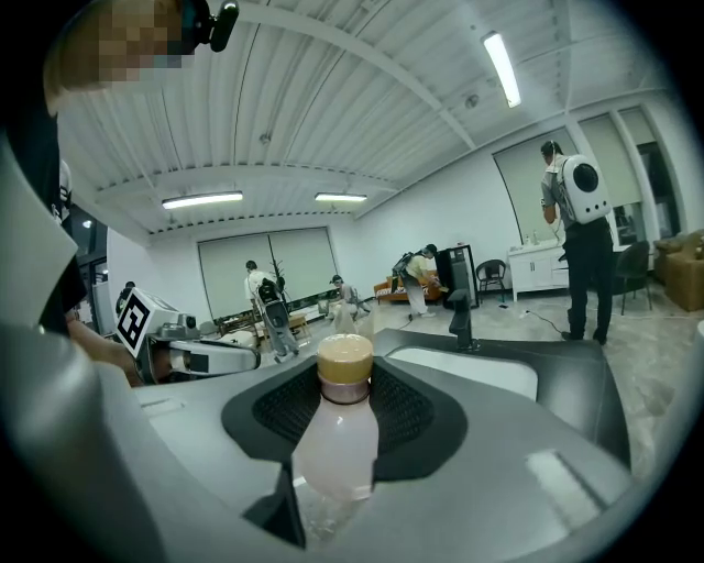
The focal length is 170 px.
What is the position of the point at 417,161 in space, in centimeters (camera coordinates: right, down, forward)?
(132.1, -229.8, 275.8)

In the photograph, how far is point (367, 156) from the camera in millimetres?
2428

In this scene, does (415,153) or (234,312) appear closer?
(415,153)

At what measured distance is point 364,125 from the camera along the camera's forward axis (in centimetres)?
170.9

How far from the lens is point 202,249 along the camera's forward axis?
3019 mm

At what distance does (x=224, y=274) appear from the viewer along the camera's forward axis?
3.335m

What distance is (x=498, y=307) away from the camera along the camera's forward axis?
1971mm

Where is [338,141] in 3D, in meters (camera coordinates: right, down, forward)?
(-0.166, -1.892, 1.927)

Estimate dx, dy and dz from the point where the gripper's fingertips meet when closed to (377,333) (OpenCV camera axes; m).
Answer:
(0.137, 0.211, 0.649)

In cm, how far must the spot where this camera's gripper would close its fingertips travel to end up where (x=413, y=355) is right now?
52.2

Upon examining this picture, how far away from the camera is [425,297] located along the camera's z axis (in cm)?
309.9

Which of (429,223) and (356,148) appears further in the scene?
(429,223)

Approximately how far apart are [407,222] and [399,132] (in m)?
2.132

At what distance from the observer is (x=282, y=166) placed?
6.999 feet

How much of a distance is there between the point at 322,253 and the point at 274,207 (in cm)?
186.2

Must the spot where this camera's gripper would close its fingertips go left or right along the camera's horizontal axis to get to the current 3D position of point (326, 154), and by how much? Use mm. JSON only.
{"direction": "left", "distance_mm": 355}

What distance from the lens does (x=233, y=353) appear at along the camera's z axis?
0.159 m

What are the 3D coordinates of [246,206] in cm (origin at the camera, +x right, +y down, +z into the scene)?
(-209.7, -145.5, 291.9)

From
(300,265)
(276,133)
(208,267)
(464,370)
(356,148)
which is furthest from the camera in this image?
(300,265)

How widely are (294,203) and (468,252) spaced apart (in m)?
3.605

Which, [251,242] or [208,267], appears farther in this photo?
[251,242]

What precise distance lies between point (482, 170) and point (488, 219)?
913 mm

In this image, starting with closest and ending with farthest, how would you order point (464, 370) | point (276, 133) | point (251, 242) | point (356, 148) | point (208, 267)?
point (464, 370)
point (276, 133)
point (356, 148)
point (208, 267)
point (251, 242)

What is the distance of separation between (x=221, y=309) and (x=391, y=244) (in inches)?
176.40

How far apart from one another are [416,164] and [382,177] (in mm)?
765

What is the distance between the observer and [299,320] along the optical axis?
10.395 feet

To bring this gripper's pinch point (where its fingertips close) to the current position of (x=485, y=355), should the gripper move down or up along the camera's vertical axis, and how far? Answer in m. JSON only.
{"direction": "down", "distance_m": 0.165}
